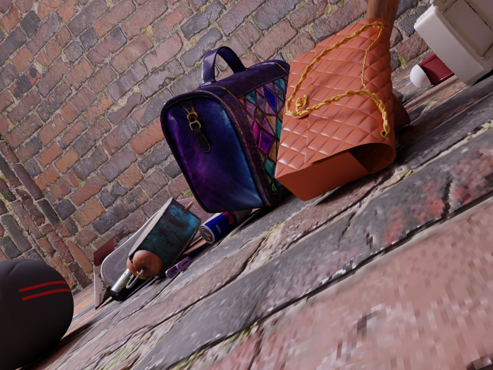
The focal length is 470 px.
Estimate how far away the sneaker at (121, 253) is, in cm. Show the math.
Opposite edges: (100, 273), (199, 204)
Physical size across the line of sight ≈ 23.1 cm
Size in pixels = √((199 − 100)² + (273 − 204)²) = 121 px
Distance from the camera = focal length × physical size ÷ size in pixels = 470 × 23.1 ÷ 121 = 89.7 cm
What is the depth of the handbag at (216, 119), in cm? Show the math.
Opposite edges: (223, 46), (223, 212)
Physical size across the line of sight ≈ 23.9 cm
Size in pixels = 212 − 46 = 166 px
Distance from the camera = focal length × physical size ÷ size in pixels = 470 × 23.9 ÷ 166 = 67.7 cm
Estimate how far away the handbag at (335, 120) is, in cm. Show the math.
Opposite edges: (380, 18), (302, 200)
Physical size across the line of sight ≈ 19.1 cm
Size in pixels = √((380 − 302)² + (200 − 18)²) = 198 px
Distance from the camera = focal length × physical size ÷ size in pixels = 470 × 19.1 ÷ 198 = 45.3 cm
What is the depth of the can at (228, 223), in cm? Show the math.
Opposite edges: (206, 242), (249, 209)
Physical size across the line of sight ≈ 8.3 cm
Size in pixels = √((249 − 206)² + (242 − 209)²) = 54 px
Distance from the camera = focal length × physical size ÷ size in pixels = 470 × 8.3 ÷ 54 = 72.2 cm
